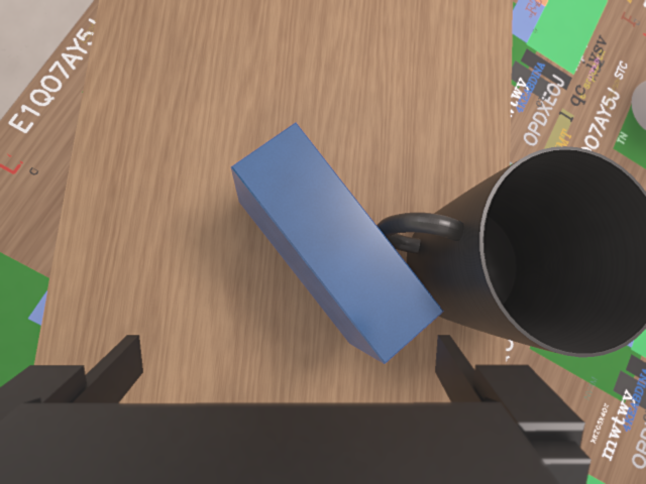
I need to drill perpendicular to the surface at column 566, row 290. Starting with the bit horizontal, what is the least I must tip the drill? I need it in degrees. 4°.
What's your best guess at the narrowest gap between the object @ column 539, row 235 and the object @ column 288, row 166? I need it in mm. 5mm.
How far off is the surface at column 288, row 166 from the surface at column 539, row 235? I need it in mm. 174mm.
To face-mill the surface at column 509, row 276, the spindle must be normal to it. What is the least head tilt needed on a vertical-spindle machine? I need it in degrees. 1°.
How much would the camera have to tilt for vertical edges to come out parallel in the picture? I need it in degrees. 79°.
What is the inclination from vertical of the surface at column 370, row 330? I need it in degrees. 90°.
